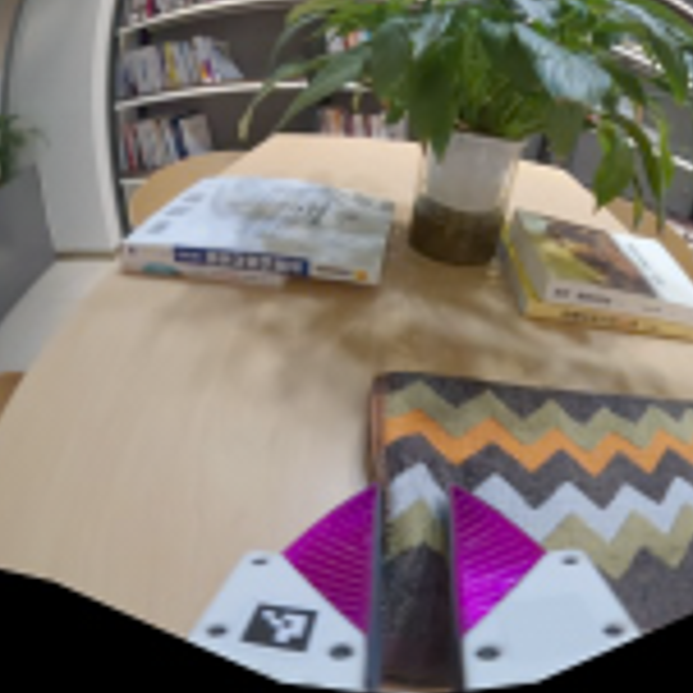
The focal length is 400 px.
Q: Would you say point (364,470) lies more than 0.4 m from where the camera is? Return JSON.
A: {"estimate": false}
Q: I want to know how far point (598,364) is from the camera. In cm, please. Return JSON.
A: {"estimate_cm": 27.5}
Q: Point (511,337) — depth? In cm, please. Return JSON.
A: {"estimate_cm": 29.8}
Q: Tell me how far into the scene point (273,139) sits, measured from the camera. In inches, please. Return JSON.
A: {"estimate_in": 31.5}
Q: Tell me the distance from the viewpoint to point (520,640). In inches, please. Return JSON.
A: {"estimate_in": 2.4}
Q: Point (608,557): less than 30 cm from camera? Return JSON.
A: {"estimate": true}
